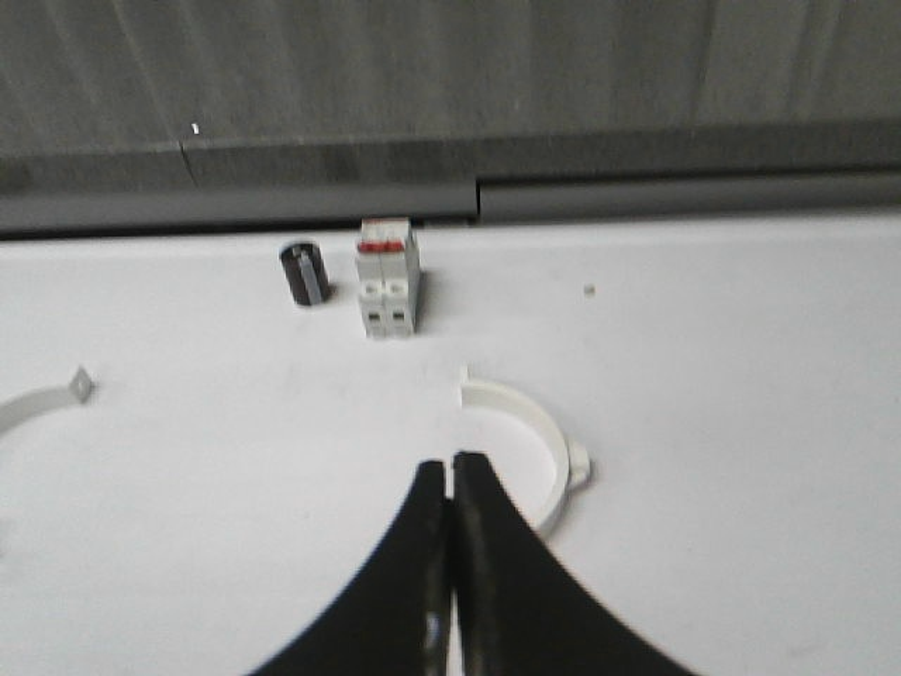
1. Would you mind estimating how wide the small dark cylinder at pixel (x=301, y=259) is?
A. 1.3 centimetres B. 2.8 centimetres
B
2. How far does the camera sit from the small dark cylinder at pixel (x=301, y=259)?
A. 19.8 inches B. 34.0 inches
A
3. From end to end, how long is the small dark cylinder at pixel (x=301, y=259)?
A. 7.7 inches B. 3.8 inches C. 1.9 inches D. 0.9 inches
C
